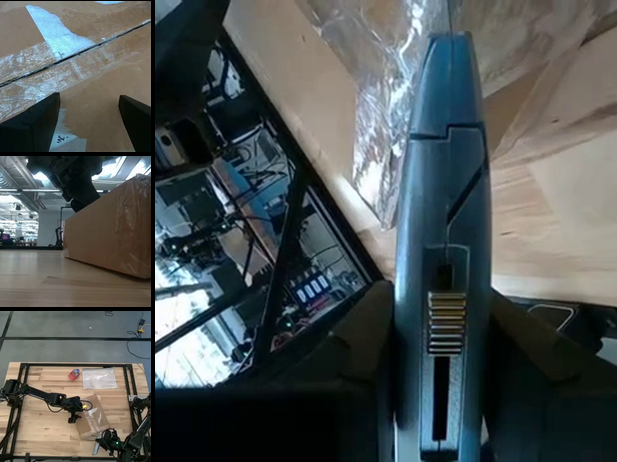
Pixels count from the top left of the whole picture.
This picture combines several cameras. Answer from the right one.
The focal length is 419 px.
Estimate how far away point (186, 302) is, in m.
3.66
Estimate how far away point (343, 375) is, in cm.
6.1
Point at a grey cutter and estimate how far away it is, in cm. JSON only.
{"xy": [434, 219], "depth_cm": 7.6}
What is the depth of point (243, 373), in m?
0.58
